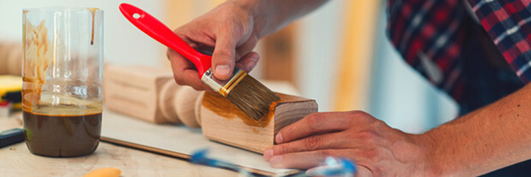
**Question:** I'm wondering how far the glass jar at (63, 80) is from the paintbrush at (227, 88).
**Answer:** 0.173 m

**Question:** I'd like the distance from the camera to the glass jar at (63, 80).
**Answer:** 0.809 m

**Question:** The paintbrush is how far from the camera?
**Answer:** 0.830 m

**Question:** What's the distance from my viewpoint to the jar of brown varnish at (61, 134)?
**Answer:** 0.797 m

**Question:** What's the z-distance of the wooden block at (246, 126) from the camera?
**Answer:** 0.852 m

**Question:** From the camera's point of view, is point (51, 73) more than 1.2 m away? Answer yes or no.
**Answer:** no

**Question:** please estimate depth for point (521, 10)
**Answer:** 0.856 m

